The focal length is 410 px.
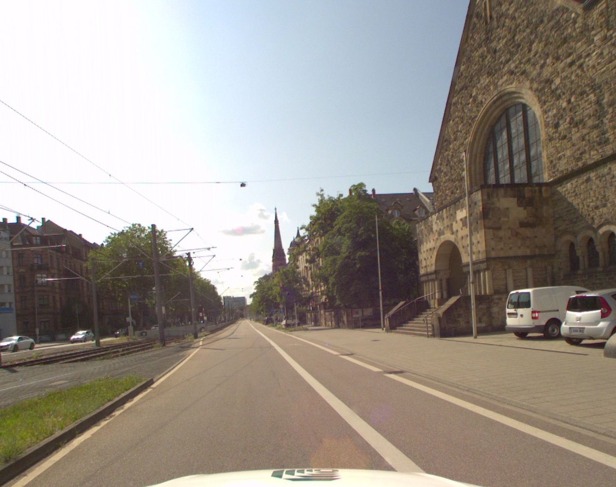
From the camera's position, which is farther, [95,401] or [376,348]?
[376,348]

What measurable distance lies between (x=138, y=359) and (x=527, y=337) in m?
15.2

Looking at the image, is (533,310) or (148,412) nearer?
(148,412)

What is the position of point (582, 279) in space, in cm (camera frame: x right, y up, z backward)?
(1220, -165, -1852)

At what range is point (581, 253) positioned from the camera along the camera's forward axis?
18.7 metres

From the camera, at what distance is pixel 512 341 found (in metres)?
14.5

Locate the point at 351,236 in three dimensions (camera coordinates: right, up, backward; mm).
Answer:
(3444, 376, -33672)

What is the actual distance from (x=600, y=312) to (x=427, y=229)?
14.6 m

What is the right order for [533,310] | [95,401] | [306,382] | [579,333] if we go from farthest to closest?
[533,310] → [579,333] → [306,382] → [95,401]

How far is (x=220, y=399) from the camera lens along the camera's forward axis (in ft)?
24.5

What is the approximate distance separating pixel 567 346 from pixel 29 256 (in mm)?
75739

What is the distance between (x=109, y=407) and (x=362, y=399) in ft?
14.6

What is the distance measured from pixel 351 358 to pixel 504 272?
10.3 metres

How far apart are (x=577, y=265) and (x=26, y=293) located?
74.0 meters

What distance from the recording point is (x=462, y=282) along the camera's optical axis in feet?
84.8

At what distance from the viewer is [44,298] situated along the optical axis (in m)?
65.6

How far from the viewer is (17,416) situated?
19.8ft

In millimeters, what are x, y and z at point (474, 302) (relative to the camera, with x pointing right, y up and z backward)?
(7643, -2750, -18858)

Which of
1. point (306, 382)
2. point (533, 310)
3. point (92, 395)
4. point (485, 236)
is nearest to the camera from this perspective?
point (92, 395)

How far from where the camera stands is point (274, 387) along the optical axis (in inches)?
341

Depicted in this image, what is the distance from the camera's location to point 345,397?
7.24 metres

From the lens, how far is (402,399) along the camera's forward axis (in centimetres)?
699

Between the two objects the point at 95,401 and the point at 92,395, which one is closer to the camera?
the point at 95,401
